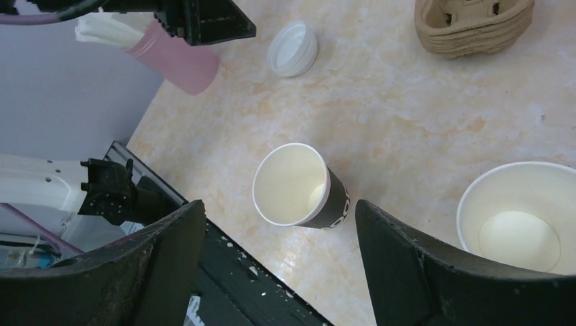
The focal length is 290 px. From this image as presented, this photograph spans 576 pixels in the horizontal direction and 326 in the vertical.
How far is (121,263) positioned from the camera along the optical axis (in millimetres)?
73

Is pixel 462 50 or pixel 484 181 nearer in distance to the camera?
pixel 484 181

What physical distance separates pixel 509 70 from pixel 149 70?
2.475 ft

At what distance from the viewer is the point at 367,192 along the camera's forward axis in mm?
369

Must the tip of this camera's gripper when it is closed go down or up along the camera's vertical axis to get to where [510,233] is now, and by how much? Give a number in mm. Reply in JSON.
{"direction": "down", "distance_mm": 45}

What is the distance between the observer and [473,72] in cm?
34.8

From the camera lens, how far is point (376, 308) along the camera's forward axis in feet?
0.38

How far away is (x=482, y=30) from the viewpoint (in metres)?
0.29

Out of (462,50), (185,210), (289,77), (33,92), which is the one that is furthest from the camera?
(33,92)

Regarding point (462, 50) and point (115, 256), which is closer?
point (115, 256)

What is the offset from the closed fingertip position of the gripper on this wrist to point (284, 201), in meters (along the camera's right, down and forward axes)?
(-0.001, 0.024, 0.208)

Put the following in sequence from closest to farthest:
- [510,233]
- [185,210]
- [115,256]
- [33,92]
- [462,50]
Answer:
[115,256] → [185,210] → [510,233] → [462,50] → [33,92]

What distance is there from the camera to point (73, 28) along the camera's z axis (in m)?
0.61

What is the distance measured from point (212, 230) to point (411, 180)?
313 millimetres

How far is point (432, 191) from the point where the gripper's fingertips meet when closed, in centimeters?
24.5

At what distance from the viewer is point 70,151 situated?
0.69m

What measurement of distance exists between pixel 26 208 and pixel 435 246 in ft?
2.88

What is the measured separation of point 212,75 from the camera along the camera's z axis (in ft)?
2.03

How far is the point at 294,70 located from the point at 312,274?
0.31 m

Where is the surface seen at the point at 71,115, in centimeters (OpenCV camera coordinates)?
(-49.8, -11.5, 66.7)

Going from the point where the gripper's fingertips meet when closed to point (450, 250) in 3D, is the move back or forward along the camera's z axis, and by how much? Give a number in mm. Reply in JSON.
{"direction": "back", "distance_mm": 63}

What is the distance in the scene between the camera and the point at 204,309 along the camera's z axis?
431 mm

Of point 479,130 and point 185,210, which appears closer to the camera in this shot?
point 185,210

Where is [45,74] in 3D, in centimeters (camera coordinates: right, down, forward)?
(-50.9, -19.0, 60.7)

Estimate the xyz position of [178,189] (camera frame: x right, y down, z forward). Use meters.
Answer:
(-0.211, 0.048, 0.563)

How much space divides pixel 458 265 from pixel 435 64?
37.3cm

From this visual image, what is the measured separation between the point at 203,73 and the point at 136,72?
248mm
